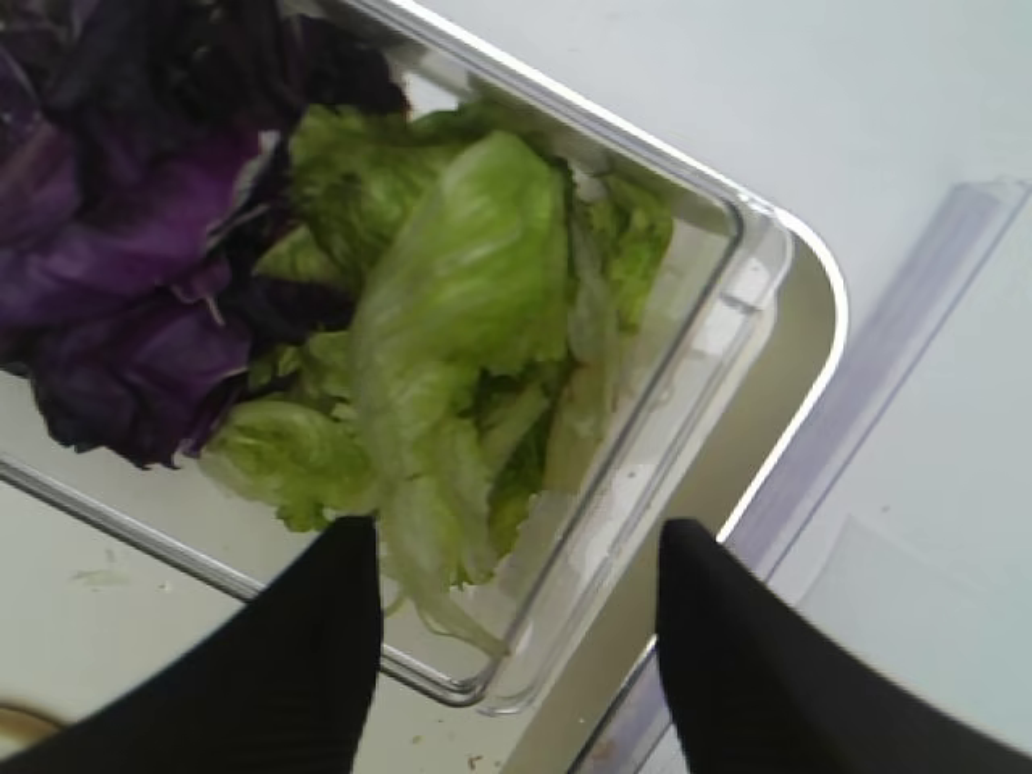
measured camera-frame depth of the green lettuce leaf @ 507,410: 193 millimetres.
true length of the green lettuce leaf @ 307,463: 46 millimetres.
